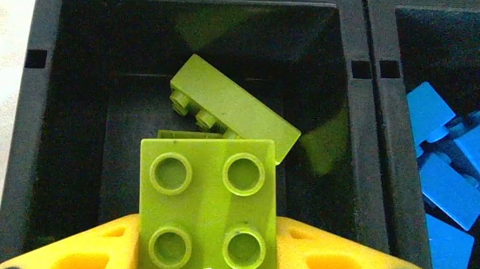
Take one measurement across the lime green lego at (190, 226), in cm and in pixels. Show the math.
Actual size ~ 3.2 cm
Endpoints: (139, 226), (275, 226)
Size in the image = 275 - 139 = 136 px
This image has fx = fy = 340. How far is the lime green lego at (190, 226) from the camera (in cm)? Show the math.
Depth = focal length * actual size / size in the image = 340 * 3.2 / 136 = 8.0 cm
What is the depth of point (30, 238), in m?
0.10
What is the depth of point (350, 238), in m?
0.11
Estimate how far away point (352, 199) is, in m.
0.11
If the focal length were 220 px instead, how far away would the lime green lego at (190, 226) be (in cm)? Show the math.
Depth = focal length * actual size / size in the image = 220 * 3.2 / 136 = 5.2 cm
